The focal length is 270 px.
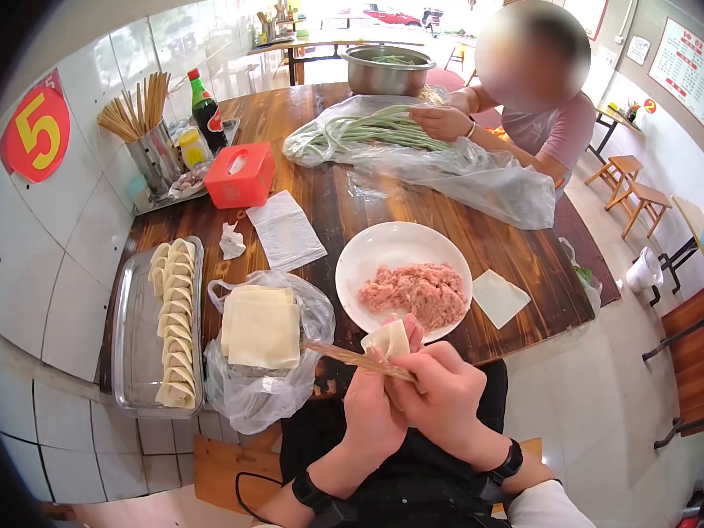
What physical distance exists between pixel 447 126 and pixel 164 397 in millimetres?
714

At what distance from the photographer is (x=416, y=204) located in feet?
1.632

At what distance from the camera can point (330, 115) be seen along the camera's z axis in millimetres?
610

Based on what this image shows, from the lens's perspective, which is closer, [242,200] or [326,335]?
[326,335]

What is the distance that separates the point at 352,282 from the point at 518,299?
0.906ft

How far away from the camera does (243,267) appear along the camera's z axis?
42.4 cm

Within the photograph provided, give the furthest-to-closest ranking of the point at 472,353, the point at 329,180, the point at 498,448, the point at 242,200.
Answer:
the point at 329,180 > the point at 242,200 > the point at 472,353 > the point at 498,448

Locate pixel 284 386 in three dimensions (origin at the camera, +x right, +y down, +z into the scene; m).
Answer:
(-0.069, 0.121, 0.245)

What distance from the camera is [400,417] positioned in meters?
0.255

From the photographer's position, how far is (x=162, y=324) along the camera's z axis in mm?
331

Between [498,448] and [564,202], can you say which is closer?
[498,448]

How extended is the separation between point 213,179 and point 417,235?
15.25 inches

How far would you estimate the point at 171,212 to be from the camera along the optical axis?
50.4cm

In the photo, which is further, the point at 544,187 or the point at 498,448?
the point at 544,187

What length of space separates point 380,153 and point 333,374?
0.406m

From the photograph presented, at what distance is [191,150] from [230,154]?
164 millimetres

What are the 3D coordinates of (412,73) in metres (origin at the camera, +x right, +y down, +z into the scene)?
(0.170, -0.591, 0.667)

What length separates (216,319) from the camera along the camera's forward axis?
0.379m

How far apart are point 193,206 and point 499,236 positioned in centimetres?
63.2

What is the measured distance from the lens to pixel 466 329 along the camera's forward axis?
1.194ft

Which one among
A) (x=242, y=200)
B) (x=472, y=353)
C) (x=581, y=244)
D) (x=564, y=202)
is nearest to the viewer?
(x=472, y=353)

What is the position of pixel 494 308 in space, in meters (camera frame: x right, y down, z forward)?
(0.222, 0.070, 0.378)

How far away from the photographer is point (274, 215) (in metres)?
0.476
